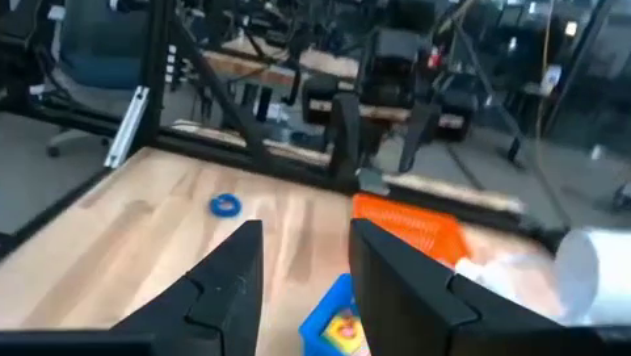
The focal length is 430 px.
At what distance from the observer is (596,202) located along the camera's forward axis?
3.775 metres

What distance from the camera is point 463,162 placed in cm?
402.8

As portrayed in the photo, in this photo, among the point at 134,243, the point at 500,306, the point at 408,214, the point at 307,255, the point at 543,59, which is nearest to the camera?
the point at 500,306

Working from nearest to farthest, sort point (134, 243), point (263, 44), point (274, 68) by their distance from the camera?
point (134, 243)
point (274, 68)
point (263, 44)

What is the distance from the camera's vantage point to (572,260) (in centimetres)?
49.5

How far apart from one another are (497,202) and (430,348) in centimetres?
89.6

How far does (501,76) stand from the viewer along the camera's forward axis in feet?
14.542

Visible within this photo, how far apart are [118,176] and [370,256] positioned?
616 millimetres

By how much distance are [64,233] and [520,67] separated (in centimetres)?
465.6

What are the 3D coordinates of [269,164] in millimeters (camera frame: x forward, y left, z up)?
(759, 83, 24)

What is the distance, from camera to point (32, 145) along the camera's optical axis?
2.160 m

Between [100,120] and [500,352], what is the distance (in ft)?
2.651

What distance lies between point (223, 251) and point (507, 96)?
4.867 m

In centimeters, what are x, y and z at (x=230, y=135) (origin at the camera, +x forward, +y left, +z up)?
(86.2, 17.5, 8.6)

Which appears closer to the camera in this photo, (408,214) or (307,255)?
(307,255)

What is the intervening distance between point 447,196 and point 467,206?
4.3 cm

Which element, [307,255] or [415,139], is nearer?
[415,139]

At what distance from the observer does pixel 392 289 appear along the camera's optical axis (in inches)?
3.15

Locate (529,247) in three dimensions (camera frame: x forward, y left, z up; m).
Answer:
(0.761, -0.360, -0.117)

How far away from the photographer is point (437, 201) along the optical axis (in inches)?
32.10

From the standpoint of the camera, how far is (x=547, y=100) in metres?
4.404

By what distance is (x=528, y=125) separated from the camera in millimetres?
4500

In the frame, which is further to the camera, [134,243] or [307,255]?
[307,255]
